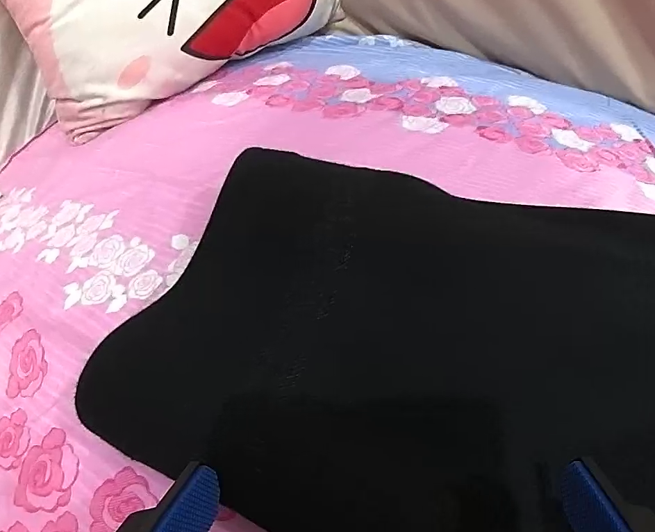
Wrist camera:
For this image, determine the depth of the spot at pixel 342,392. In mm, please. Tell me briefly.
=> Estimated at 147 mm.
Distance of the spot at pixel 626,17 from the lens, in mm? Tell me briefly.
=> Maybe 306 mm.
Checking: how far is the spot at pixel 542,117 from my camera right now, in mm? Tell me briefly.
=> Approximately 353 mm.
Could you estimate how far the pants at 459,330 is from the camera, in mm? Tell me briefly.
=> 159 mm or so.
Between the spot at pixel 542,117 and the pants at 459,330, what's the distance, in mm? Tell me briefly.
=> 297 mm or so.
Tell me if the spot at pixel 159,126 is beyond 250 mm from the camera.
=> yes
